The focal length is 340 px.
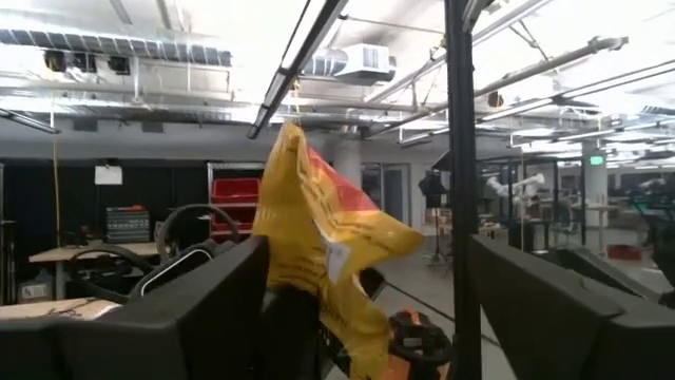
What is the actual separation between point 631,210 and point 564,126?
4.758 ft

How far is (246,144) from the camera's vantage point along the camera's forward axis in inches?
202.92

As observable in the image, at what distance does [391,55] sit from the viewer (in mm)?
4086

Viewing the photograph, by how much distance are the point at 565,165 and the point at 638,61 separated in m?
1.557

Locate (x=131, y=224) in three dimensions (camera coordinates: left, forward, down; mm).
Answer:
(2506, 4061, 375)

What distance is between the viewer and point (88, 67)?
364.0 centimetres

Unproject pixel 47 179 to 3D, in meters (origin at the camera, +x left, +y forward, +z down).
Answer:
(3.328, 3.841, -0.148)

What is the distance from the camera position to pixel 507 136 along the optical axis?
5.197 metres

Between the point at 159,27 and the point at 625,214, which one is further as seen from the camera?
the point at 625,214

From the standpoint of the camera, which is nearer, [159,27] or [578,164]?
[159,27]

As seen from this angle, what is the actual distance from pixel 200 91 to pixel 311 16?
9.592 feet

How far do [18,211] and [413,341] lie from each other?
4266 mm

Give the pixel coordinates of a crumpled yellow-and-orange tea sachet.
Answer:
(322,243)

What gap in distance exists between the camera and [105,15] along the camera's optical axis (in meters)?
3.182

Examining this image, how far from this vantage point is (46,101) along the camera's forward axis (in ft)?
13.614

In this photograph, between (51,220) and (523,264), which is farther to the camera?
(51,220)

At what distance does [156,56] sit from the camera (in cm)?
347.7

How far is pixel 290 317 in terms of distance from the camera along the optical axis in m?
0.115
